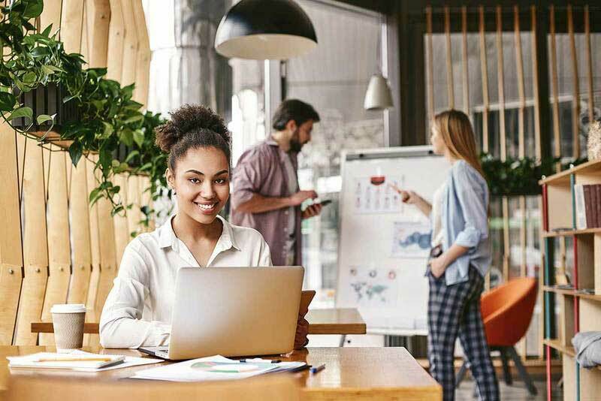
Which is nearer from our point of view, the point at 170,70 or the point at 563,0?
the point at 170,70

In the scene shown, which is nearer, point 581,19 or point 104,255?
point 104,255

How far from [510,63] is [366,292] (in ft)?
8.51

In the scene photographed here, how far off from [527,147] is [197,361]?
18.2ft

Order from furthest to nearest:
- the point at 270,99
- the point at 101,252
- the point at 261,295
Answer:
the point at 270,99, the point at 101,252, the point at 261,295

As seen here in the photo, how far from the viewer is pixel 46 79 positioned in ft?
7.12

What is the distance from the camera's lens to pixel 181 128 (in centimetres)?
228

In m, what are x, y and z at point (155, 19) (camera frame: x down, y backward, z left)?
(-1.28, -5.23, 1.02)

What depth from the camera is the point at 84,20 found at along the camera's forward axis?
3914 mm

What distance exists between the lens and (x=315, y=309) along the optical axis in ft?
11.4

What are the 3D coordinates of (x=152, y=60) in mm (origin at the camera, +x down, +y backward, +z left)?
(-1004, -5301, 1058)

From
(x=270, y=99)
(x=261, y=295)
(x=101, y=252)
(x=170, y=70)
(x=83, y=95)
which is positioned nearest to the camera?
(x=261, y=295)

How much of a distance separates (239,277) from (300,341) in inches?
17.2

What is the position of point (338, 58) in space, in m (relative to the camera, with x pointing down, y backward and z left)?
(-1.27, -6.62, -0.34)

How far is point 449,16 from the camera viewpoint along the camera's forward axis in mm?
6656

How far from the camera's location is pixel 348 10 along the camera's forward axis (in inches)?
261

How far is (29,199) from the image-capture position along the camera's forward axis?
9.51 ft

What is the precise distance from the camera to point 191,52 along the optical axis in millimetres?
5281

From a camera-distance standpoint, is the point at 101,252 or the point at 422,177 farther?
the point at 422,177

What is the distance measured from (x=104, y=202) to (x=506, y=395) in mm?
3151

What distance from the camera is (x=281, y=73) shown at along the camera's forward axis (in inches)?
253

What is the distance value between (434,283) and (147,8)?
9.18 ft

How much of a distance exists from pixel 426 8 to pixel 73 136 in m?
4.84
